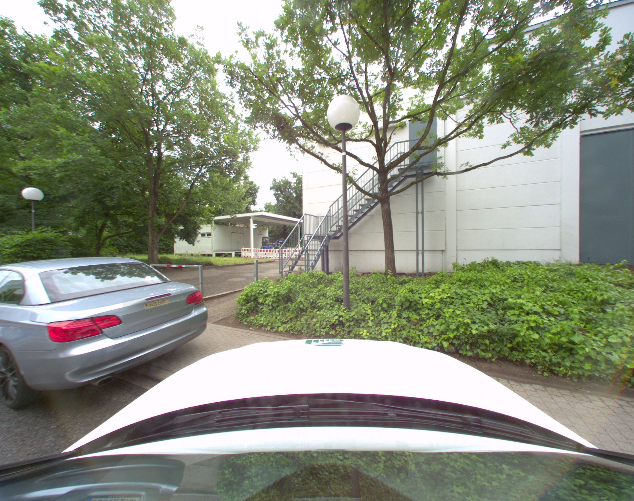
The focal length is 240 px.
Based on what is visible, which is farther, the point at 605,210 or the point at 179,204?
the point at 179,204

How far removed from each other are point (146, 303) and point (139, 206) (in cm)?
1250

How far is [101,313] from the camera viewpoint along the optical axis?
2324 mm

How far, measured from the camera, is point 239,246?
30569 millimetres

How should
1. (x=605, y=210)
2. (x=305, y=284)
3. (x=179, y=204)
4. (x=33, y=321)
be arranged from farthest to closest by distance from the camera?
(x=179, y=204)
(x=605, y=210)
(x=305, y=284)
(x=33, y=321)

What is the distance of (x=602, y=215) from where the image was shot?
296 inches

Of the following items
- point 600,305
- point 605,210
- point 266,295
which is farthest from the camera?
point 605,210

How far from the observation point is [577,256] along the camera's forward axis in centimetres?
770

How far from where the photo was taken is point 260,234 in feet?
113

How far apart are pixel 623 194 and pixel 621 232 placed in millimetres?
1155

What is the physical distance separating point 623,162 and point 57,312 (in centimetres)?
1327

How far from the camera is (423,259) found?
8.88 metres

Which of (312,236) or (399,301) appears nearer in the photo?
(399,301)

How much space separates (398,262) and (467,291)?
6.55m

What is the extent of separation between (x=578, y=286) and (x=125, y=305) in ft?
19.3

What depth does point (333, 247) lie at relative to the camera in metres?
11.2

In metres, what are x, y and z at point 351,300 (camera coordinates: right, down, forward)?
(0.56, 0.94, 4.43)

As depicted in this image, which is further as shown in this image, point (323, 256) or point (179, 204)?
point (179, 204)

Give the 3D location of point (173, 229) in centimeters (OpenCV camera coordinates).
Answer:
(-897, -118, 1440)

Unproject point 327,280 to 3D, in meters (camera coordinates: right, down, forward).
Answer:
(0.19, 0.95, 7.25)

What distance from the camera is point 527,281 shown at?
4.06 m

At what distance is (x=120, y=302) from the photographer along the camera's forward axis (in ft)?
8.17

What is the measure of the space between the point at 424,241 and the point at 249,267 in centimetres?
1107
